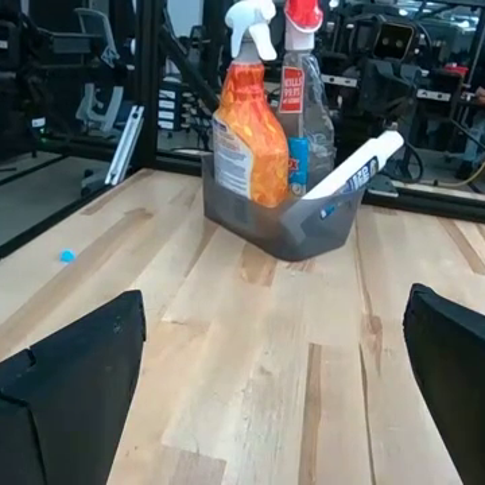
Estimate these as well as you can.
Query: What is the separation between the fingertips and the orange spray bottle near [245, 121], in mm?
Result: approximately 407 millimetres
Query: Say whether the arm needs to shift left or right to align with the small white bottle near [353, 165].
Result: right
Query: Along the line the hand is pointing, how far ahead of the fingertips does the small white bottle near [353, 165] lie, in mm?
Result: approximately 420 millimetres
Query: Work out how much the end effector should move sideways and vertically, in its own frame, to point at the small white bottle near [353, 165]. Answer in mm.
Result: right by 123 millimetres, down by 43 millimetres
